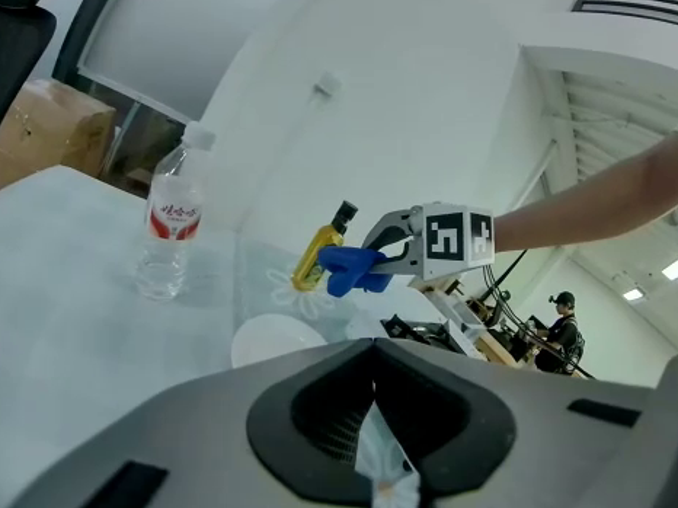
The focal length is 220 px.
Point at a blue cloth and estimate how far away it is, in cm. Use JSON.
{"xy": [349, 264], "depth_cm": 32.2}
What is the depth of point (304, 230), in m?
1.14
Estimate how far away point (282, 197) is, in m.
1.00
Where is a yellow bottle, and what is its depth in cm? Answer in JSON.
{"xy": [307, 274], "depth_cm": 42.1}
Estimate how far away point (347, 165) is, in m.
1.05
